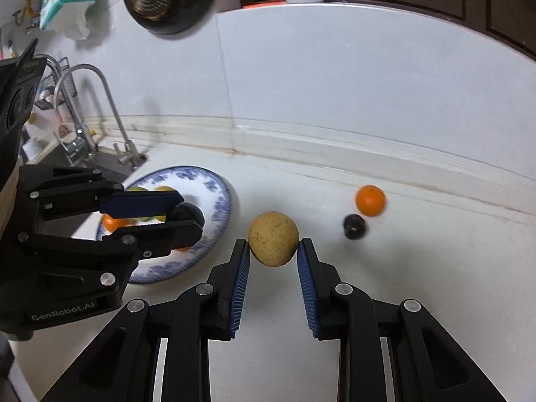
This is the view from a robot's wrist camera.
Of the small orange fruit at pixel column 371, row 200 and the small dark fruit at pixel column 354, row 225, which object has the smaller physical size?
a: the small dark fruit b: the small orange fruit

a: the small dark fruit

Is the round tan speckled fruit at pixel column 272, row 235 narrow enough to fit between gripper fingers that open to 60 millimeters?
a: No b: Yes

b: Yes

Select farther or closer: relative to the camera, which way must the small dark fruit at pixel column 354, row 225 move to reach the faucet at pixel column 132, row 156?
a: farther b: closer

a: farther

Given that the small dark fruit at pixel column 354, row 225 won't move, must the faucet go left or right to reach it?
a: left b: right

b: right

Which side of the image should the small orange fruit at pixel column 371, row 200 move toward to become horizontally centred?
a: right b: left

b: left

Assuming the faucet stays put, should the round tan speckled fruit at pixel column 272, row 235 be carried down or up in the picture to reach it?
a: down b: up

b: up

